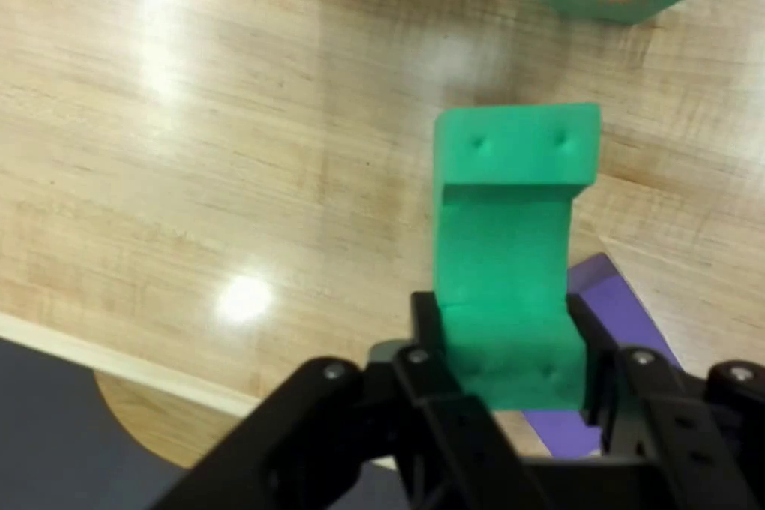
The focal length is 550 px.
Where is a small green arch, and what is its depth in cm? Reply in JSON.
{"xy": [508, 256], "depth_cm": 15.2}
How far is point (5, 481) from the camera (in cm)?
179.9
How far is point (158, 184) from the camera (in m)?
0.314
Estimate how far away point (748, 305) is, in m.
0.278
